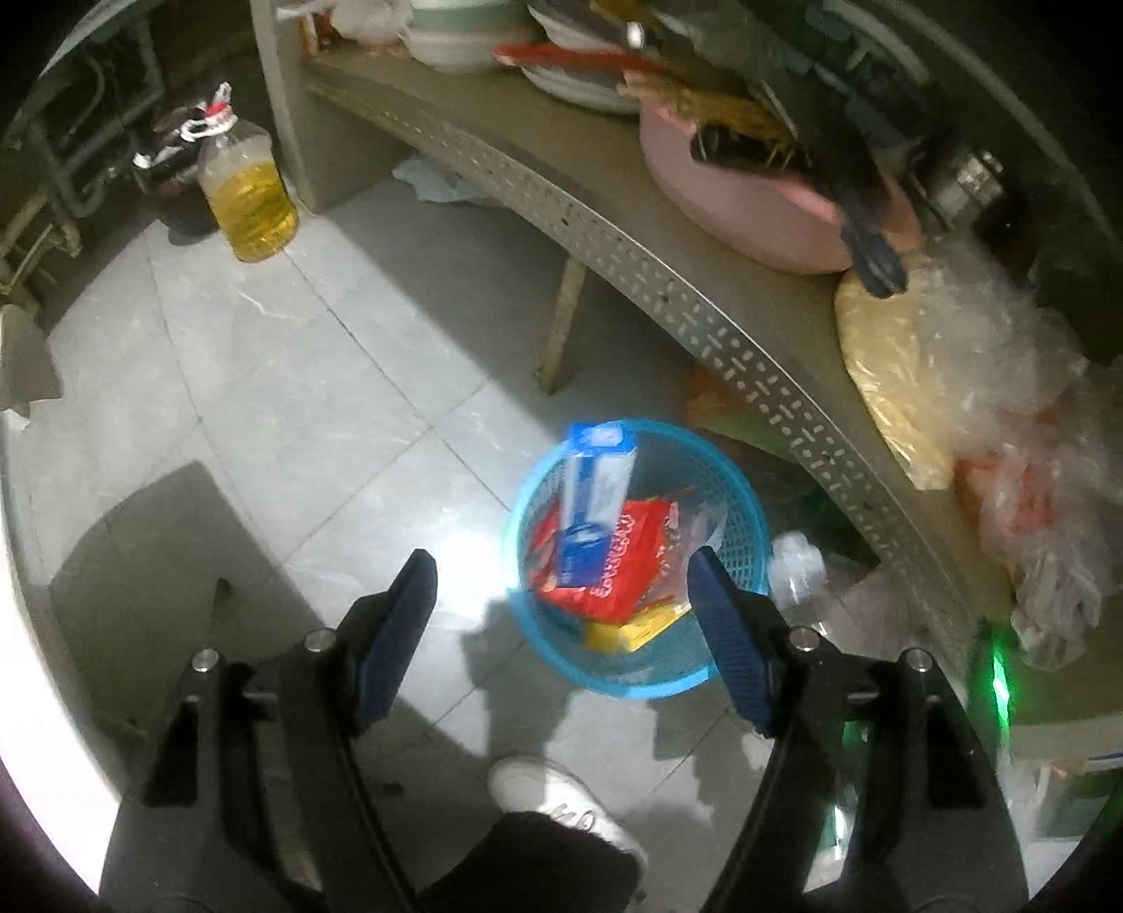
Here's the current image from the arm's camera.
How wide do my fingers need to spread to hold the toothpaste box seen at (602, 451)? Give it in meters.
My estimate is 0.053 meters.
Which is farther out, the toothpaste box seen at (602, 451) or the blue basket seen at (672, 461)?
the blue basket
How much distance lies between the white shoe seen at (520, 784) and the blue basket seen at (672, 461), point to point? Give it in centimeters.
Around 43.4 centimeters.
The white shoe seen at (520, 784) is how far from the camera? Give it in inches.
I'd estimate 16.2 inches.
